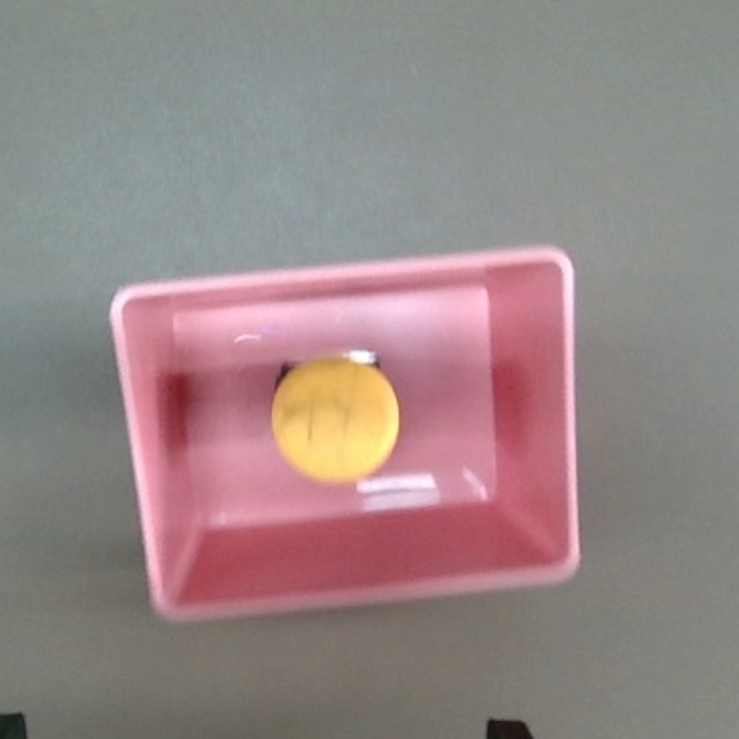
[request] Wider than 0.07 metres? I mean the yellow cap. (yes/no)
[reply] No.
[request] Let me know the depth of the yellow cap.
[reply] I'd estimate 0.235 metres.
